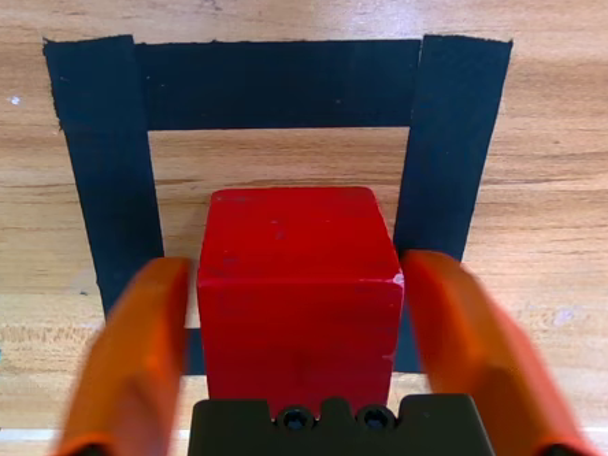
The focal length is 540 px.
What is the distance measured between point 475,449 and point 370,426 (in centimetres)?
1.3

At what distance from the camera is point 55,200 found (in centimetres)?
13.4

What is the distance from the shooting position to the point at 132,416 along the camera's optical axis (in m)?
0.090

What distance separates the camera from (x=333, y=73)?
0.123 meters

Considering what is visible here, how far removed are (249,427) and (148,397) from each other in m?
0.038

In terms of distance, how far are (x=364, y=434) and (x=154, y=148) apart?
0.089m

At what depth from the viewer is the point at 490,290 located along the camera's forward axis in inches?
6.22

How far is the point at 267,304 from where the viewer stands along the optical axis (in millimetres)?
104

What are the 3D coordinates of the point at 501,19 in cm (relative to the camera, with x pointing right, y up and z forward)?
(4.2, 4.5, 11.9)

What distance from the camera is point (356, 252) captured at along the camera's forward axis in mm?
109

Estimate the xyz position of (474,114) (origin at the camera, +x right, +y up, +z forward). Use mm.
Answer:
(40, 27, 130)

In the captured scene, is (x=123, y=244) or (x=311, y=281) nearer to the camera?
(x=311, y=281)

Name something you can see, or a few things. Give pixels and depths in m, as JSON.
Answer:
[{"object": "small matte red cube", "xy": [299, 295], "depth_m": 0.103}]

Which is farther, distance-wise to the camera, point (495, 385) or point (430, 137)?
point (430, 137)

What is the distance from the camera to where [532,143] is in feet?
0.441

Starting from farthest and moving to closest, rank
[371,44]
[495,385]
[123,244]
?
[123,244] → [371,44] → [495,385]

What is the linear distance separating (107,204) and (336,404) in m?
0.091

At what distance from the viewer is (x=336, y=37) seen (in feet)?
0.389
